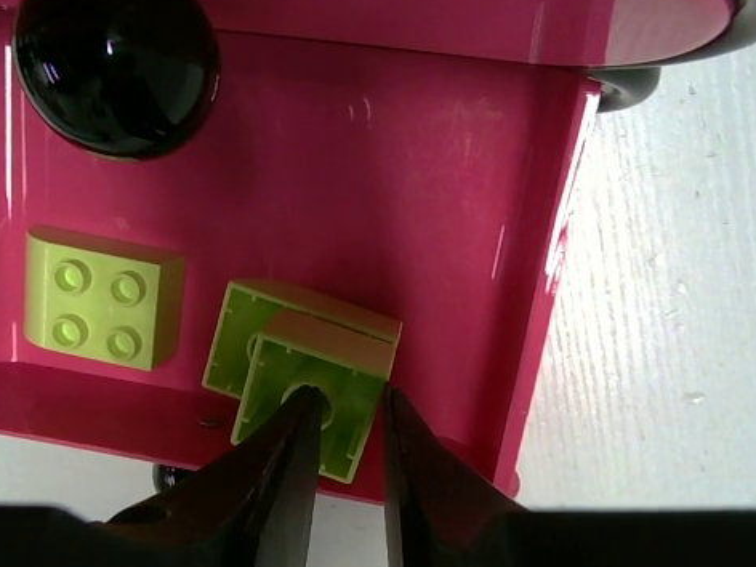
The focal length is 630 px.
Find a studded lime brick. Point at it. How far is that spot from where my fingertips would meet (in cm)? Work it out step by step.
Where the fingertips would meet: at (350, 401), depth ~ 14.9 cm
Studded lime brick: at (101, 297), depth ~ 17.4 cm
Forward = object depth - fingertip depth = 17.4 - 14.9 = 2.5 cm
Right of the fingertips ~ -7.0 cm
Down from the fingertips ~ -2.6 cm
Distance = sqrt(forward**2 + right**2 + down**2) = sqrt(2.5**2 + (-7.0)**2 + (-2.6)**2) = 7.9 cm
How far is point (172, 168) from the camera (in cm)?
18.3
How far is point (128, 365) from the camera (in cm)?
17.8
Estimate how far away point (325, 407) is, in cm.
15.3
